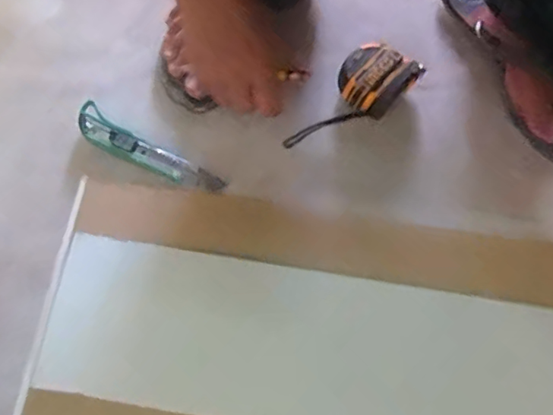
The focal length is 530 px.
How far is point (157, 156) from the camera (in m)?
0.536
